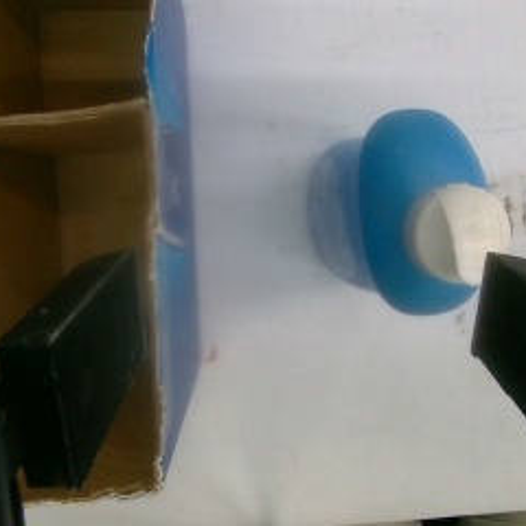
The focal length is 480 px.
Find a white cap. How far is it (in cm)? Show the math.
Location: (459, 226)
Endpoints: (429, 272), (483, 192)
Span in pixels = √((483 − 429)² + (272 − 192)²) = 97 px
Actual span ≈ 3.2 cm
Depth = focal length × actual span / span in pixels = 480 × 3.2 / 97 = 15.8 cm
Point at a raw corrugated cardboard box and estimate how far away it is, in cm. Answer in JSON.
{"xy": [25, 90], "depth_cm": 28.7}
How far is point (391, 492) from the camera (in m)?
0.373
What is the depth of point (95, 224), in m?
0.331
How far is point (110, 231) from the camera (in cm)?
33.2
